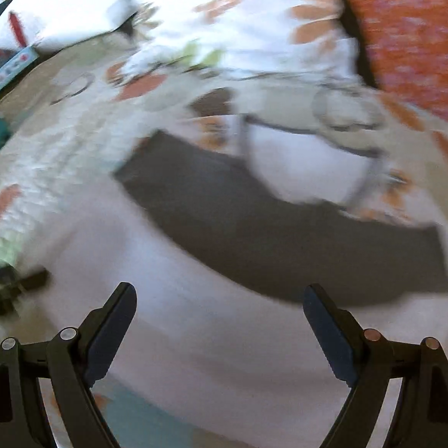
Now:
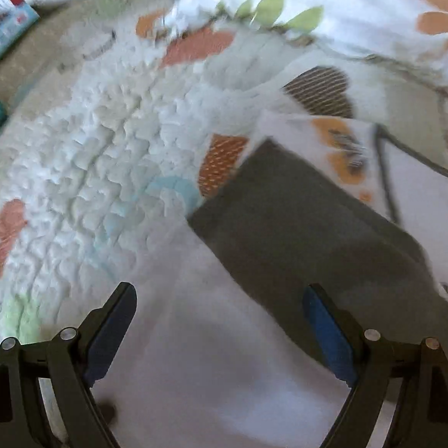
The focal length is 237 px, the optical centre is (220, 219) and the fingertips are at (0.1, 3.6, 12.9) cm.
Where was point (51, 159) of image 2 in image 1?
[42, 157]
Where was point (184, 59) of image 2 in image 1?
[131, 95]
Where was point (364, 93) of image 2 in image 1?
[245, 98]
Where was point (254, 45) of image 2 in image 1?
[176, 82]
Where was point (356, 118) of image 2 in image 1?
[233, 114]
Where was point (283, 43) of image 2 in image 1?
[195, 78]
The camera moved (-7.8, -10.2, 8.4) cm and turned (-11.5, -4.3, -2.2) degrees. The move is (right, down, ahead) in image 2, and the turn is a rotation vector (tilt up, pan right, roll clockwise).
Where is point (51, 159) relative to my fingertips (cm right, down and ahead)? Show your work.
In image 1: (42, 157)
Lens distortion: too large to triangulate
Depth by eye ≈ 20.1 cm
Right of the camera ≈ -18.2 cm
Down from the camera ≈ -6.5 cm
From the fingertips = (right, down, depth) − fingertips = (-18.2, -6.5, 20.1) − (0.1, 3.6, 12.9) = (-18.3, -10.1, 7.2) cm
Would closing now pinch that exact spot? no
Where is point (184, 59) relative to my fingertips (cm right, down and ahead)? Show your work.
In image 1: (131, 95)
Lens distortion: too large to triangulate
Depth by eye ≈ 22.0 cm
Right of the camera ≈ -4.1 cm
Down from the camera ≈ -18.1 cm
From the fingertips = (right, down, depth) − fingertips = (-4.1, -18.1, 22.0) − (0.1, 3.6, 12.9) = (-4.2, -21.7, 9.1) cm
Would closing now pinch that exact spot? no
